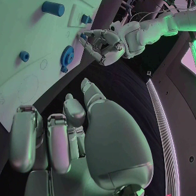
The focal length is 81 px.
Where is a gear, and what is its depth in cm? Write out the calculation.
Pixel: (66, 57)
Opposite edges: (62, 66), (72, 46)
Apparent size = √((72 - 62)² + (66 - 46)²) = 22 px
Actual size ≈ 6.2 cm
Depth = focal length × actual size / apparent size = 81 × 6.2 / 22 = 22.8 cm
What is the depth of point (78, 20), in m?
0.180
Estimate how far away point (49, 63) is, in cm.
19.1
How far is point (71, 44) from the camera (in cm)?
23.4
